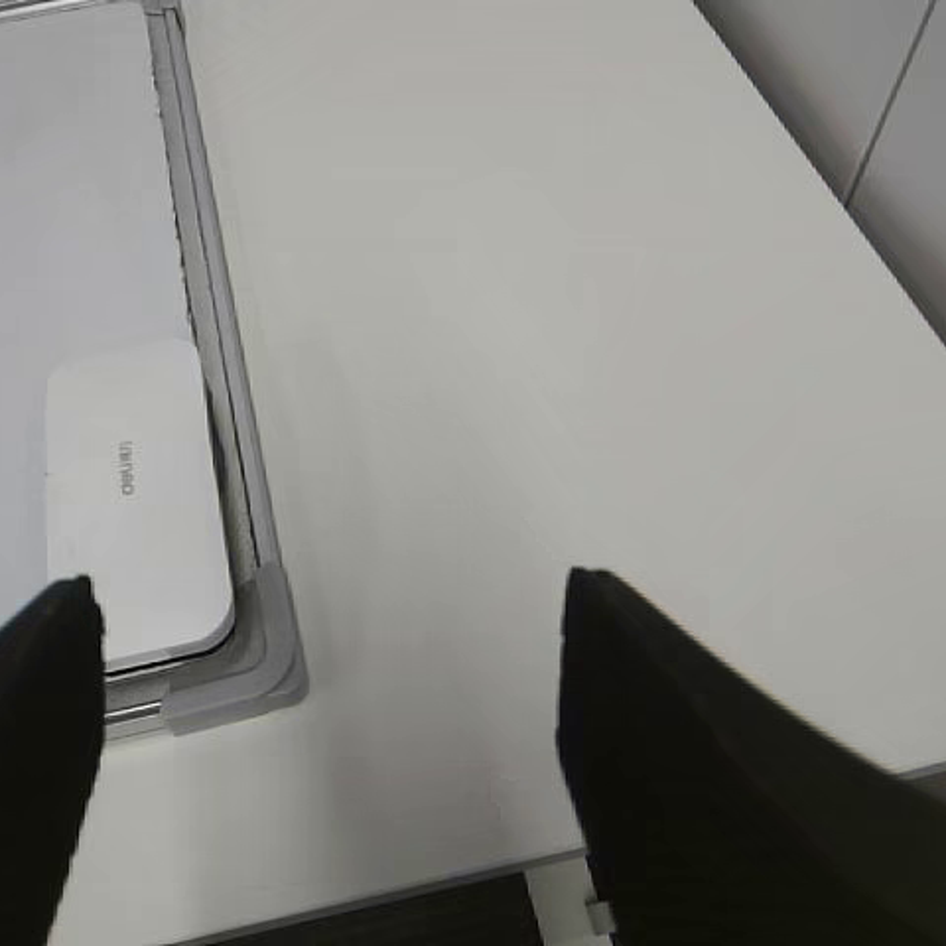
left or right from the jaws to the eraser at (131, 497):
left
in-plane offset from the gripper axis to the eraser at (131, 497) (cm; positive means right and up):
-7.0, -9.8
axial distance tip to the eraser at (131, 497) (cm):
22.4
